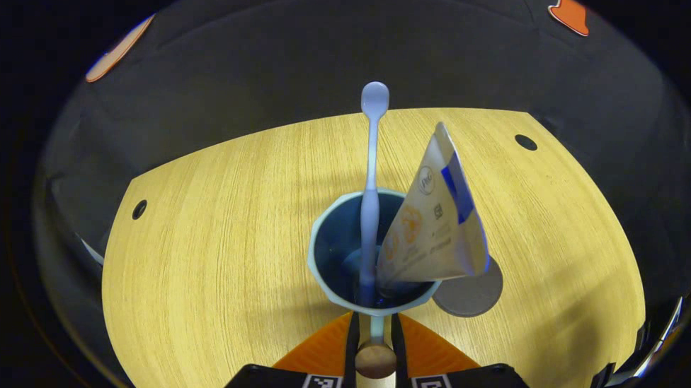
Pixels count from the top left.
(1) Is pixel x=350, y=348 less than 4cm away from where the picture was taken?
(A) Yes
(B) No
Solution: (B) No
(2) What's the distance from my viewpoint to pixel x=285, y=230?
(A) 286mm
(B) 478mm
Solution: (A) 286mm
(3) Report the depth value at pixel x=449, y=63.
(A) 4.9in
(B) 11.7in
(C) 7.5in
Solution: (B) 11.7in
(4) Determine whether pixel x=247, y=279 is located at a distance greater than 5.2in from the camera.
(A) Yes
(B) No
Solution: (A) Yes
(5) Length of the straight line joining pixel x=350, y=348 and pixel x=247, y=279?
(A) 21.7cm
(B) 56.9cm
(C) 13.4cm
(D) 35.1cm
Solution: (A) 21.7cm
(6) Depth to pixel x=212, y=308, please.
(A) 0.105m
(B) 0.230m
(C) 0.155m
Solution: (B) 0.230m
